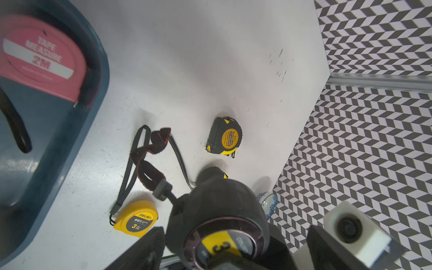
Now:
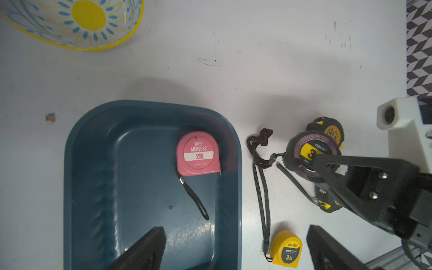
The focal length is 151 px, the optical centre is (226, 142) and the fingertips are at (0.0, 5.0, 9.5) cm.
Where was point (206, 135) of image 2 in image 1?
[69, 44]
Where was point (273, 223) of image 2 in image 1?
[137, 190]
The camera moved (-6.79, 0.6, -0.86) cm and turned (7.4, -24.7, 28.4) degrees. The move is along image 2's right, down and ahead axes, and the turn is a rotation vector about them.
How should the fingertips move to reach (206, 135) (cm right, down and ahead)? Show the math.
Match in image 1: (69, 44)
Lens distortion: small
Corrected for the turn = (69, 44) rotated by (-7.4, 24.7, -28.4) degrees = (155, 137)
Parallax in x = 155 − 206 = -51 px
Pixels from centre = 155 − 226 = -71 px
Depth = (focal length × move right − pixels from centre × move ahead) / parallax = (151 × (-6.79) − (-71) × (-0.86)) / (-51) = (-1025.29 − 61.06) / (-51) = -1086.35 / (-51) = 21.3 cm
Right of the camera = (x − centre x) × depth / focal length = (206 − 226) × 21.3 / 151 = -2.8 cm
Down from the camera = (y − centre y) × depth / focal length = (135 − 142) × 21.3 / 151 = -1.0 cm
From the fingertips = (right, down, depth) − fingertips = (-2.8, -1.0, 21.3) − (0.0, 5.0, 9.5) = (-2.8, -6.0, 11.8) cm
Between the fingers? no
